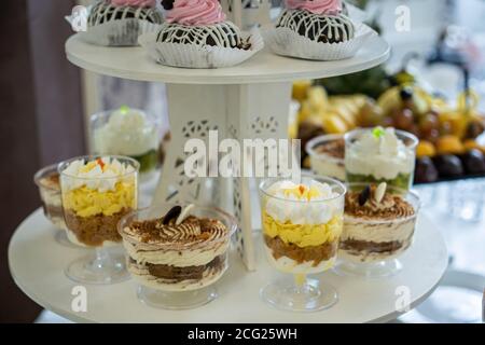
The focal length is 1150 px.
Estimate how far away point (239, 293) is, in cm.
87.9
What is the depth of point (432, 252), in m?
0.943
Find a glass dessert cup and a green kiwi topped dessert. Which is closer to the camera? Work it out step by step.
Glass dessert cup: pixel (302, 244), depth: about 84.2 cm
Green kiwi topped dessert: pixel (380, 156), depth: about 98.5 cm
Compare the depths: 84.2 < 98.5
Closer to the camera: glass dessert cup
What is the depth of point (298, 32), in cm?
85.1
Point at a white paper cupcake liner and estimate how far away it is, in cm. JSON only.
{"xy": [198, 53], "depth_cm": 82.0}
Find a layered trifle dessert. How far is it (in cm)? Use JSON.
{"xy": [177, 247], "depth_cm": 82.4}
